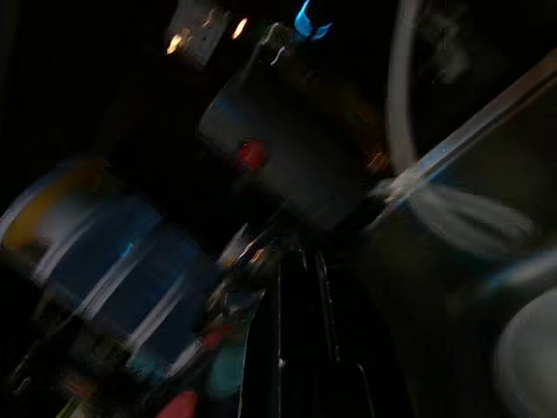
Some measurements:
Input: Would you say the grey cup at column 279, row 157 or the spot at column 334, row 330 is farther from the camera?
Output: the grey cup at column 279, row 157
Input: Would you say the spot at column 126, row 296 or the spot at column 96, row 343 is farther from the camera?
Output: the spot at column 96, row 343
Input: Would you say the spot at column 281, row 297 or the spot at column 325, row 216 is farther from the camera?
Output: the spot at column 325, row 216
Input: Would you say the spot at column 178, row 19 or the spot at column 63, row 289 is farther from the camera?
Output: the spot at column 63, row 289
Input: How far do you reckon the grey cup at column 279, row 157 is from the spot at column 281, row 297? Give it in centimeters. A rough figure will do.
Output: approx. 43 centimeters
Input: Q: distance between the spot at column 96, row 343 and the spot at column 63, row 289? Give it in centimeters. A rough figure will do.
Output: approx. 33 centimeters
Input: Quick check: how far is the spot at column 126, row 296 from the spot at column 178, row 19? Give it in centimeters. A rough figure will do.
Output: approx. 46 centimeters
